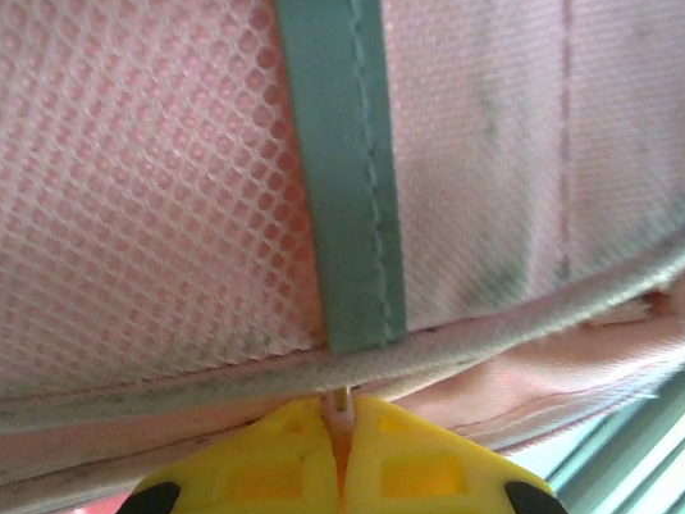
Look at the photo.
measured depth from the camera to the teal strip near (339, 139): 7.4 cm
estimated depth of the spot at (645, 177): 9.6 cm
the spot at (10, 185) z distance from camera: 6.6 cm
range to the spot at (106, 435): 8.8 cm
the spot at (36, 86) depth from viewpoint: 6.2 cm
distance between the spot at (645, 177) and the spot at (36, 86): 10.2 cm
